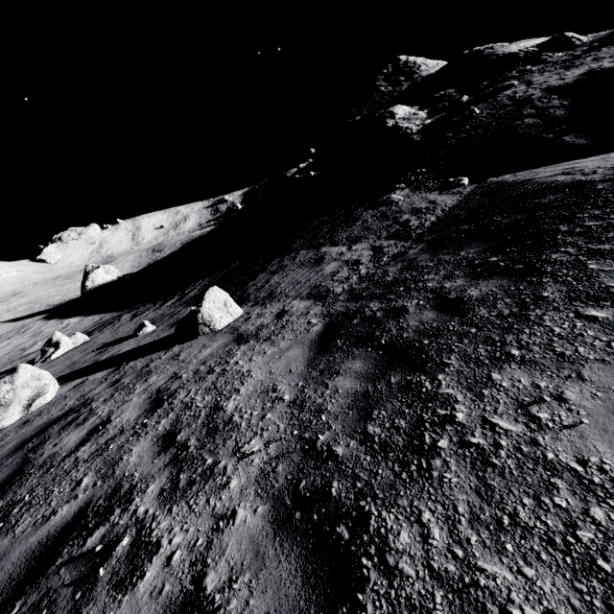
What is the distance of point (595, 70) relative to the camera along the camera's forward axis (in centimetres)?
1577

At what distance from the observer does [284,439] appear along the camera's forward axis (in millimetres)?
3201

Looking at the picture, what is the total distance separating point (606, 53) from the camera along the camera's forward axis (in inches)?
736

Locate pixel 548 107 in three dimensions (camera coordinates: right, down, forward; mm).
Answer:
(11672, -9630, 14852)

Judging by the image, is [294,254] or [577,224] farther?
[294,254]

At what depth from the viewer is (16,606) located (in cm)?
247

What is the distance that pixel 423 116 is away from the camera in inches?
984

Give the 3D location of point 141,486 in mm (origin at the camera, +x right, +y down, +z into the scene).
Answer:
(-1773, 1927, 3289)

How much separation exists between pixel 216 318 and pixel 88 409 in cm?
336

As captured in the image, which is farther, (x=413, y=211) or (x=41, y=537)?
(x=413, y=211)

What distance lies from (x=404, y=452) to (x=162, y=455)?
9.46 ft

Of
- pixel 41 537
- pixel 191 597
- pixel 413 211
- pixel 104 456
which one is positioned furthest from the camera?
pixel 413 211

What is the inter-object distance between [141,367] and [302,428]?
5.83 m

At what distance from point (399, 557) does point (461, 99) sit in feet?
101

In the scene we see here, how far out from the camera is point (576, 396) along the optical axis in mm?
2223

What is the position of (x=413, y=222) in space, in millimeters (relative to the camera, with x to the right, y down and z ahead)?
(3655, -2928, 10586)

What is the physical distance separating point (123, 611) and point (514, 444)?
2.88m

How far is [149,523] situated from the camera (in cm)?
279

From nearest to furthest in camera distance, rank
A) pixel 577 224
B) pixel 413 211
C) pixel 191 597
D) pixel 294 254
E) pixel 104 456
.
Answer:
pixel 191 597 → pixel 104 456 → pixel 577 224 → pixel 413 211 → pixel 294 254

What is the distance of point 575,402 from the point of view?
86.1 inches

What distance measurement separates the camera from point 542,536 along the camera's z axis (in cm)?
161

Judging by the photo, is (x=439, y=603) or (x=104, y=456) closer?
(x=439, y=603)

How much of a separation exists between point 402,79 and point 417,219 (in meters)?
40.2
